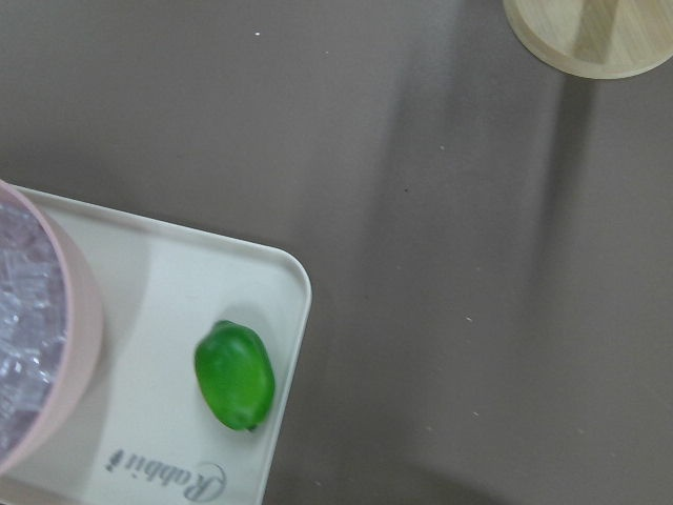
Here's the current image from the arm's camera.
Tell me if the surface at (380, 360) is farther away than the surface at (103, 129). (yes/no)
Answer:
no
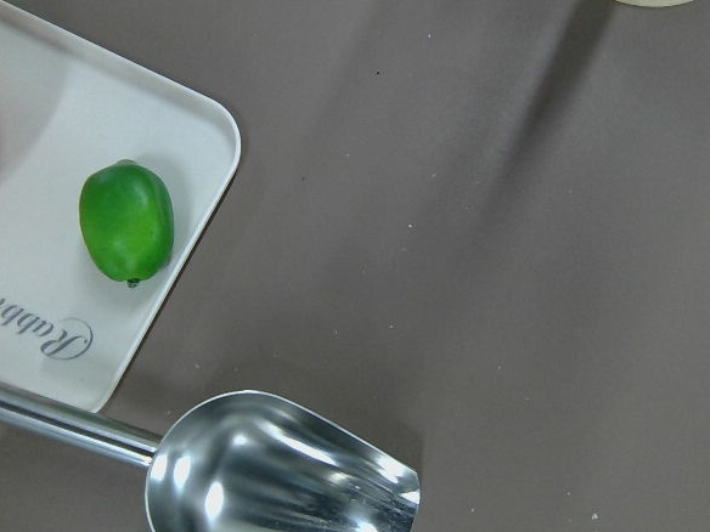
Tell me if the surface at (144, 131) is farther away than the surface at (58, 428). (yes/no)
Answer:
yes
